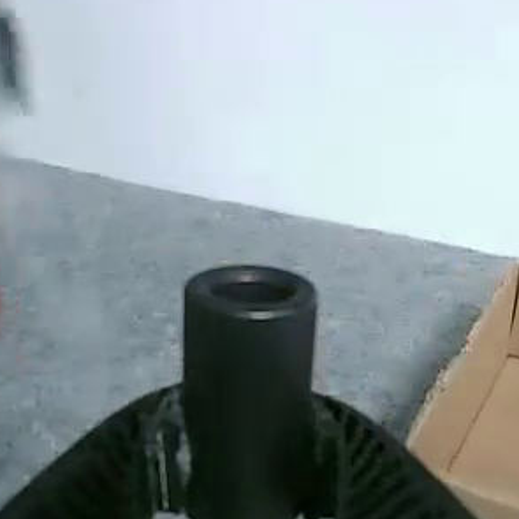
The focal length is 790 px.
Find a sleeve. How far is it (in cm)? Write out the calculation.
Pixel: (250, 396)
Edge pixels: (180, 401), (312, 402)
Size in pixels = √((312 - 180)² + (402 - 401)²) = 132 px
Actual size ≈ 1.8 cm
Depth = focal length × actual size / size in pixels = 790 × 1.8 / 132 = 10.8 cm
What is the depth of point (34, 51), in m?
0.561
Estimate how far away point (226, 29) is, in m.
0.490
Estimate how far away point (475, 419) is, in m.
0.333
